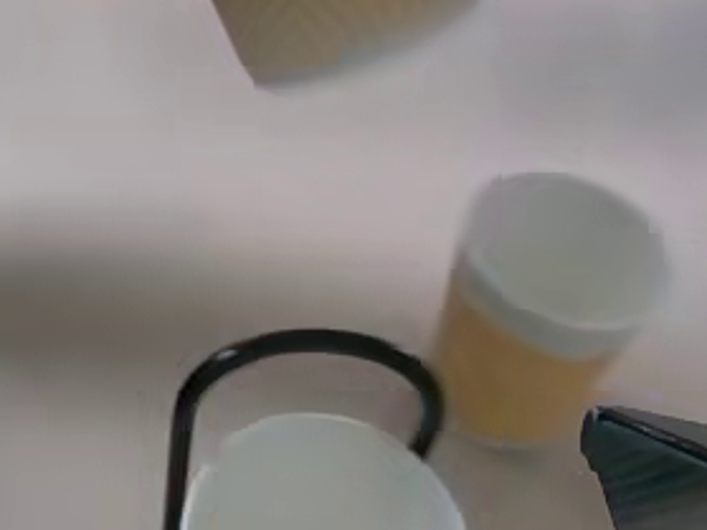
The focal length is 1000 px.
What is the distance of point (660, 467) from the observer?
0.10 metres

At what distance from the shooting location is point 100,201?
43.7 centimetres

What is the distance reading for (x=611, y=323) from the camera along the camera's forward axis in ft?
1.10

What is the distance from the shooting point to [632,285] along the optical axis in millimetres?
347

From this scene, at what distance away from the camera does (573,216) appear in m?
0.36

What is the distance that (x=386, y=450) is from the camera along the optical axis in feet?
0.81

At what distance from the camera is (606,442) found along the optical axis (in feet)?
0.34

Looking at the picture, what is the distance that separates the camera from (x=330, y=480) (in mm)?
240
